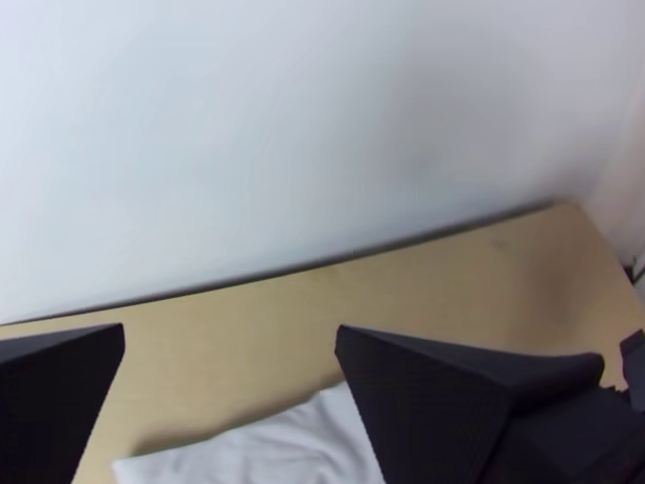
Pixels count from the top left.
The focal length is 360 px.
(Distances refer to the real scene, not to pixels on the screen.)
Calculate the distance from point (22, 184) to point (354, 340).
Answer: 358mm
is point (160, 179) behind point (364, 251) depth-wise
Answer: no
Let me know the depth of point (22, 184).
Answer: 267mm
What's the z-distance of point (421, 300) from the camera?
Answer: 489mm
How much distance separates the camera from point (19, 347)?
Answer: 49mm
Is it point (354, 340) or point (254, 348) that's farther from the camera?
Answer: point (254, 348)
